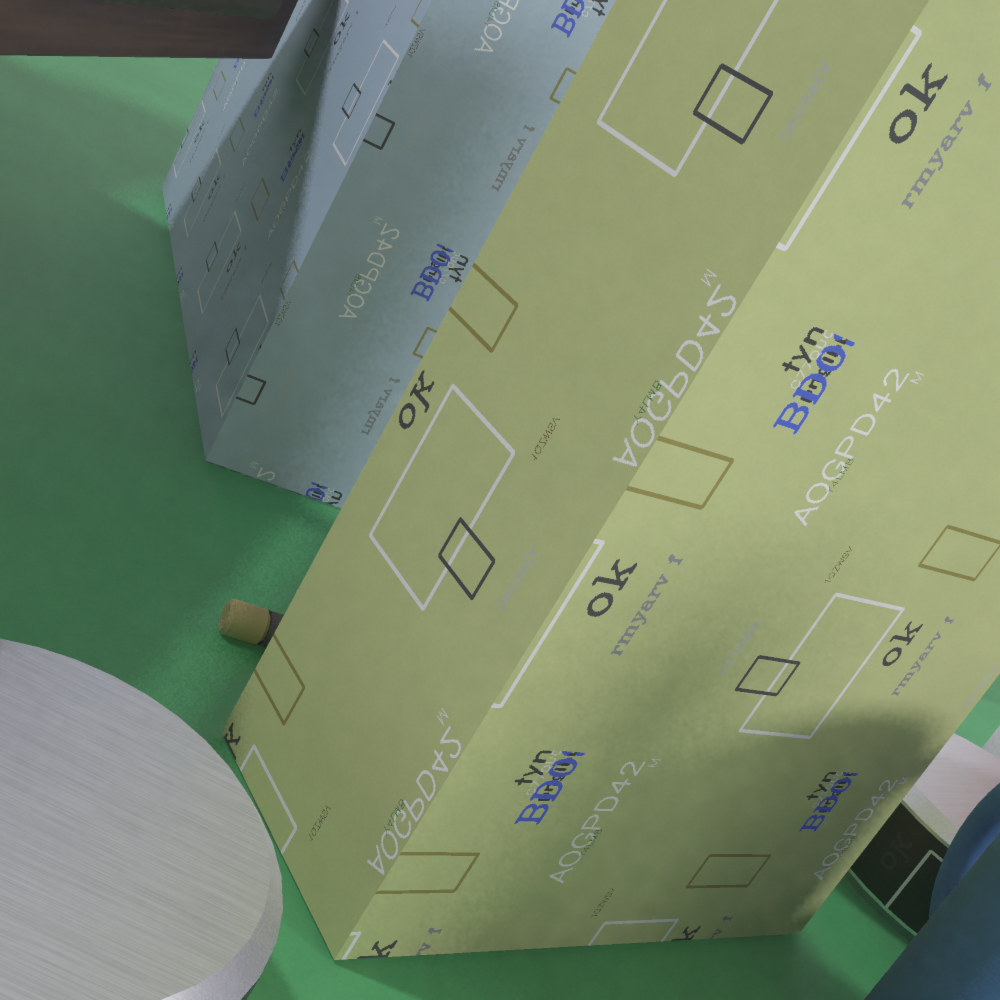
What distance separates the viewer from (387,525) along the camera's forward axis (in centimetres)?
26.4

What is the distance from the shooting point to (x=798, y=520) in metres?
0.245

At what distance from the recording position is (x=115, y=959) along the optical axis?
180 millimetres

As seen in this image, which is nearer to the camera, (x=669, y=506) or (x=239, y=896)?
(x=239, y=896)

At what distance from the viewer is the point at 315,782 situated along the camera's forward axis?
267 millimetres

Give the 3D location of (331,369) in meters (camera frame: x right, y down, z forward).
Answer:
(-0.051, -0.039, 0.407)

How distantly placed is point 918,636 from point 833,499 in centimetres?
6.0

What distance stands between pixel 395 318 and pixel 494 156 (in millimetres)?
56

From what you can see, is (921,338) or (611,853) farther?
(611,853)

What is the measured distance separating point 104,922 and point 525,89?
0.882 ft

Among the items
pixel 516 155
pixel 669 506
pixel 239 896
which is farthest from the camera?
pixel 516 155

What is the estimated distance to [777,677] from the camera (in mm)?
272

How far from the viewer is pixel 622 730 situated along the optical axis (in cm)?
25.6

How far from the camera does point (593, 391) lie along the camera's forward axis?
0.745ft

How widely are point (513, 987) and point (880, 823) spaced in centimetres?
11.0

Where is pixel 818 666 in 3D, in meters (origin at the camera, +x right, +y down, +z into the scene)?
(0.065, 0.034, 0.277)

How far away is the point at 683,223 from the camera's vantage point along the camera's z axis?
0.218 m

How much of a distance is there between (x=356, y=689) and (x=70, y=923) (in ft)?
0.290

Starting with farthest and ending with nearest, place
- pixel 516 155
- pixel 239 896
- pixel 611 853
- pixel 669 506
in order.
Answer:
1. pixel 516 155
2. pixel 611 853
3. pixel 669 506
4. pixel 239 896

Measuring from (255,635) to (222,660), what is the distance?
0.039 ft

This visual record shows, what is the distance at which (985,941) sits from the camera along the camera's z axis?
0.263 meters

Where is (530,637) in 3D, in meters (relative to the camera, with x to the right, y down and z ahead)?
(0.005, 0.023, 0.228)

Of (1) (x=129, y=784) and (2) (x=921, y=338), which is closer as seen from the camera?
(1) (x=129, y=784)
